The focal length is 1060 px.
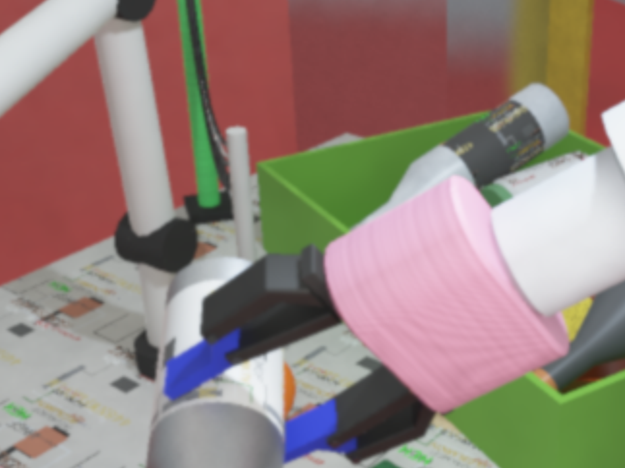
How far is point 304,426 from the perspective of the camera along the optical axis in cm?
46.0

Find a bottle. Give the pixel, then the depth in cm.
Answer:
[488,146], 119.6 cm

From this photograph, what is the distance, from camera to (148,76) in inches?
38.93

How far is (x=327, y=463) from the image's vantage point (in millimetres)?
980

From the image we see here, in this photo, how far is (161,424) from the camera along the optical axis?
16.87 inches

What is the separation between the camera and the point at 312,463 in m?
0.981

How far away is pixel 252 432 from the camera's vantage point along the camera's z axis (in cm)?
41.9
